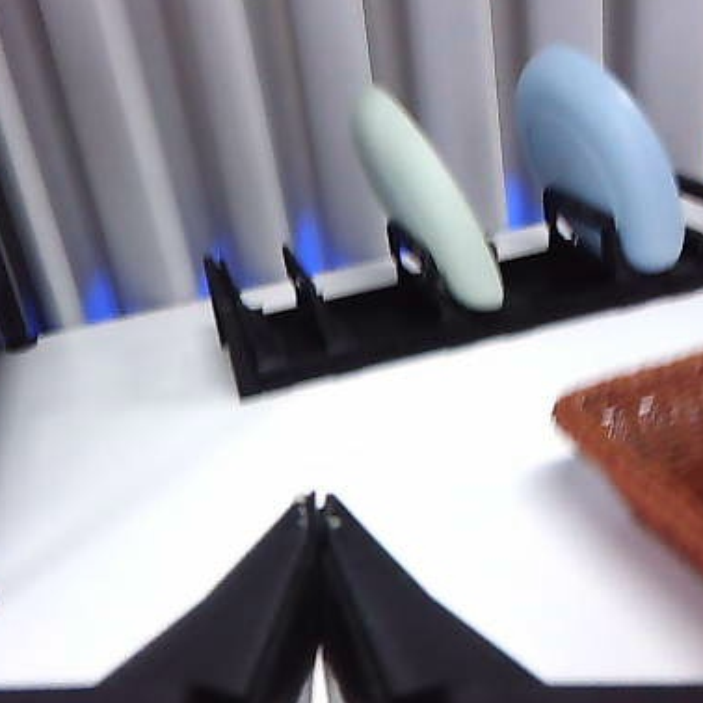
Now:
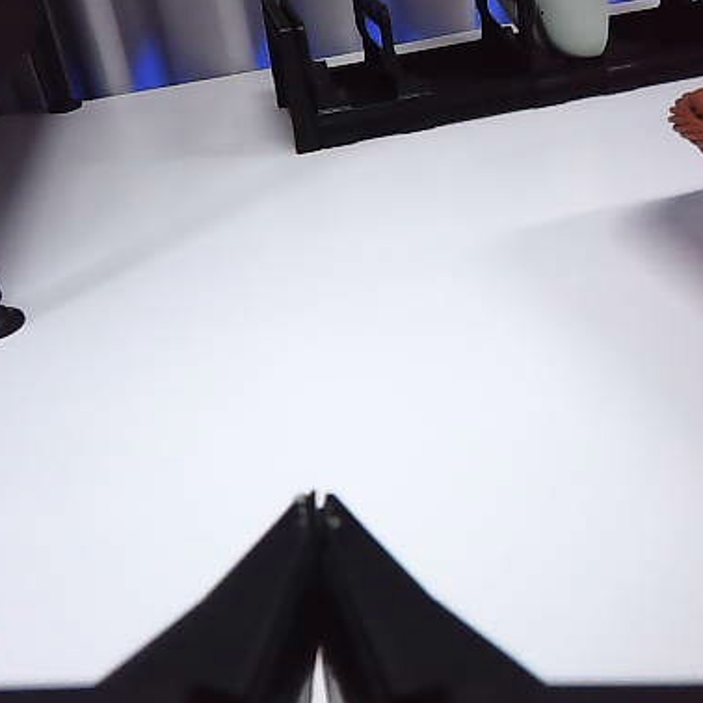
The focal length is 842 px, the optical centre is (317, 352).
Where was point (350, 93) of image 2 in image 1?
[285, 343]
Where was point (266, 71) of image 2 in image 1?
[208, 305]
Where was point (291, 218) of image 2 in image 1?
[237, 477]
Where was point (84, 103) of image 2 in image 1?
[40, 339]
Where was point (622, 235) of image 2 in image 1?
[525, 497]
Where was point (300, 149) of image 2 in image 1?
[242, 393]
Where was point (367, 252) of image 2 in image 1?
hidden
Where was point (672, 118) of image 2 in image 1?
[553, 415]
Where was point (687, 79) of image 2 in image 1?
[575, 319]
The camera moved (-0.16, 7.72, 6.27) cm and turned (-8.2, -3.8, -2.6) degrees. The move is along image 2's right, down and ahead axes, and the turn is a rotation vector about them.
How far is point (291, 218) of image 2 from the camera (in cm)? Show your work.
Match in image 1: (237, 477)
Lens distortion: small
With the camera's turn undone = (237, 477) rotated by (8.2, 3.8, 2.6) degrees = (291, 353)
Parallax in y = 353 − 218 = 135 px
Pixels from centre = 353 − 352 = 1 px
Depth = (focal length × move down − pixels from centre × move ahead) / parallax = (842 × 7.72 − 1 × 6.27) / 135 = (6500.24 − 6.27) / 135 = 6493.97 / 135 = 48.1 cm
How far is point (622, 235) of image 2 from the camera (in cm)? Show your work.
Match in image 1: (525, 497)
Lens distortion: small
With the camera's turn undone = (525, 497) rotated by (8.2, 3.8, 2.6) degrees = (578, 387)
Parallax in y = 387 − 235 = 152 px
Pixels from centre = 387 − 352 = 35 px
Depth = (focal length × move down − pixels from centre × move ahead) / parallax = (842 × 7.72 − 35 × 6.27) / 152 = (6500.24 − 219.45) / 152 = 6280.79 / 152 = 41.3 cm
